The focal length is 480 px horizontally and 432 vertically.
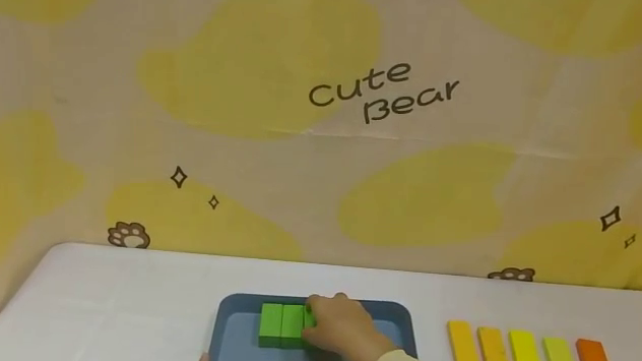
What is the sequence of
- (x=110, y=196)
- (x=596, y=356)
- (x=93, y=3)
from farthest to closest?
1. (x=110, y=196)
2. (x=596, y=356)
3. (x=93, y=3)

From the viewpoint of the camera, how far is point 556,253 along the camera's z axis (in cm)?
75.7

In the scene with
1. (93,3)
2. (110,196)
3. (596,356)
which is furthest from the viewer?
(110,196)

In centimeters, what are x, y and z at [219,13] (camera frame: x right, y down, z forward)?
(-11.9, -21.6, 55.4)

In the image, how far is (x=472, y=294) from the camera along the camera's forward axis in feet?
2.517

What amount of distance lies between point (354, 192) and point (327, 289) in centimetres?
18.1

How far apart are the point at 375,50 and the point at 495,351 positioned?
0.475m

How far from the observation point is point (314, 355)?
643 millimetres

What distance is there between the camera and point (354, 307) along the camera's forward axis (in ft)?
1.923

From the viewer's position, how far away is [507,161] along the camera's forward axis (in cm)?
66.5

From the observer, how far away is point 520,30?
0.562 meters

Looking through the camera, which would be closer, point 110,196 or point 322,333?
point 322,333

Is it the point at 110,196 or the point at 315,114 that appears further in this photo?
the point at 110,196

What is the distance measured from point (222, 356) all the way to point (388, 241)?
30.8 cm

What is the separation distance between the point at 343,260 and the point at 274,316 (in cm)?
16.6

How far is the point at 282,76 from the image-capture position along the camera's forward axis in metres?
0.602

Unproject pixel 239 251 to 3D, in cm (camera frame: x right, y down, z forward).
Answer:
(-13.9, 13.4, 80.0)

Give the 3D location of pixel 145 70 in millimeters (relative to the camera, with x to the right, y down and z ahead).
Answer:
(-226, -157, 606)

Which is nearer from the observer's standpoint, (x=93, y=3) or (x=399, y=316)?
(x=93, y=3)

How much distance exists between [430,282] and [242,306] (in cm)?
30.9

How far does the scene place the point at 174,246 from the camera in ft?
2.655

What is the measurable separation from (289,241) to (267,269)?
7.7 cm

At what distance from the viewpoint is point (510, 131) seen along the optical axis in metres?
0.637
